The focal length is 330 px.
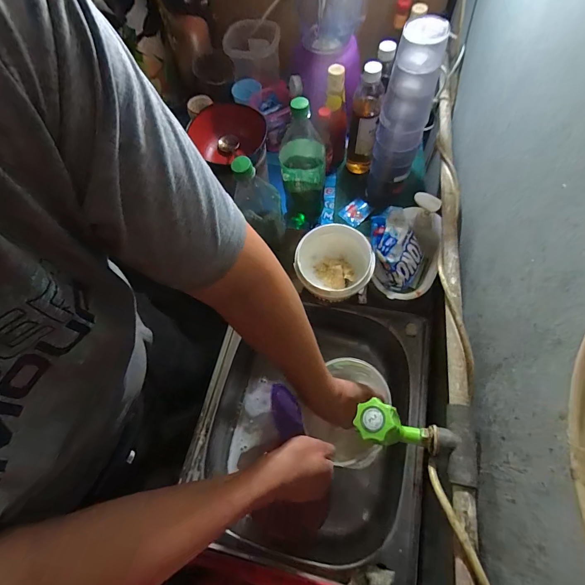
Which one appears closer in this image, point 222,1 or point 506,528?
point 506,528

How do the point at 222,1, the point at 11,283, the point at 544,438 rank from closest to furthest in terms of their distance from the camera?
the point at 11,283 → the point at 544,438 → the point at 222,1

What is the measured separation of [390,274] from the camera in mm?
581

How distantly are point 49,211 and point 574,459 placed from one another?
379 millimetres

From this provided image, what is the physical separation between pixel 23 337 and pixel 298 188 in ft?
1.706

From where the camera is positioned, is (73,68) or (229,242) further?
(229,242)

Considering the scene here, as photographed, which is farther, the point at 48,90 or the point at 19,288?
the point at 19,288

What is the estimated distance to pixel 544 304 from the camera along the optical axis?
33.4 centimetres

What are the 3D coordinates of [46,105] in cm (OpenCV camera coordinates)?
(-12.7, -9.7, 16.9)

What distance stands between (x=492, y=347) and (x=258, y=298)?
31.2 centimetres

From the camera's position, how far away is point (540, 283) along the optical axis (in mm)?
345

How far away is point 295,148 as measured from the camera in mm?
632

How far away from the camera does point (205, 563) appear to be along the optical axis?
1.509ft

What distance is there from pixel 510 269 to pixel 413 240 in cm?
21.7

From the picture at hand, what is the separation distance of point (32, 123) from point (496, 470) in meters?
0.521

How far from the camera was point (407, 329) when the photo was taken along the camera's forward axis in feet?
2.121

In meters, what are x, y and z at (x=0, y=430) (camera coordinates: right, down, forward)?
(-0.209, 0.099, 0.234)

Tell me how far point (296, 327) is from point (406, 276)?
290 millimetres

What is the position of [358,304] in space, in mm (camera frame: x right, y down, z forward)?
(137, 25, 677)

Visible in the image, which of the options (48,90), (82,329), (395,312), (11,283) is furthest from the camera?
(395,312)

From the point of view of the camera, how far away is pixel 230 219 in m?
0.298

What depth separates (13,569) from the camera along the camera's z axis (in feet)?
0.843

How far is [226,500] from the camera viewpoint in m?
0.347
